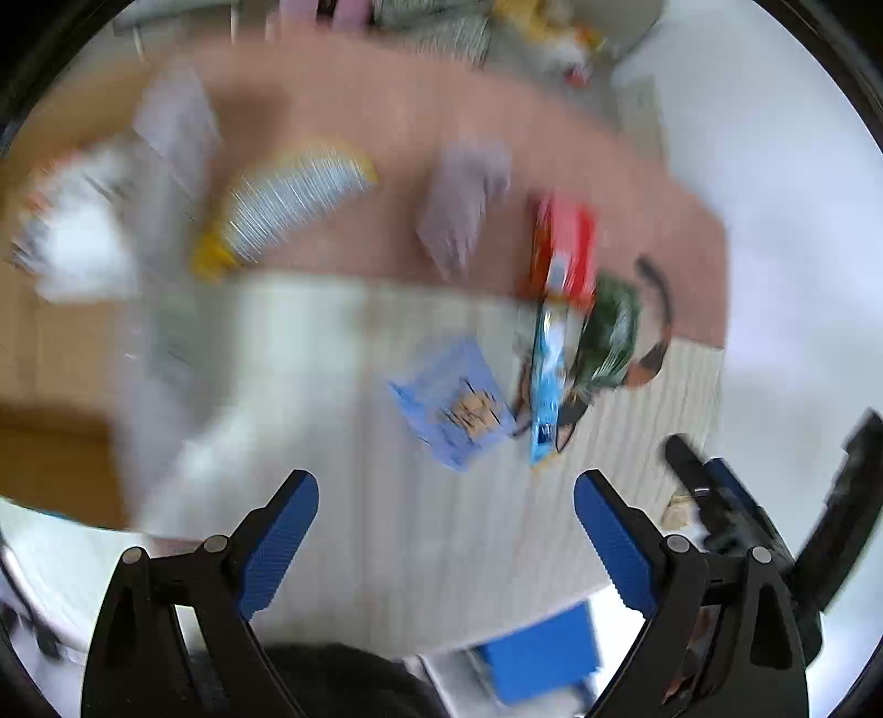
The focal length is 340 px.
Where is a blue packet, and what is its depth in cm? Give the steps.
Position in the image: (452, 402)
Edges: (412, 430), (497, 385)
Apparent span = √((497 − 412)² + (430 − 385)²) = 96 px
Real span ≈ 7.5 cm
Depth = focal length × real span / apparent span = 340 × 7.5 / 96 = 26.6 cm
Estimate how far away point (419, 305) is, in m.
0.23
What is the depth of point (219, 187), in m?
0.16
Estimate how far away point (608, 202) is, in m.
0.28
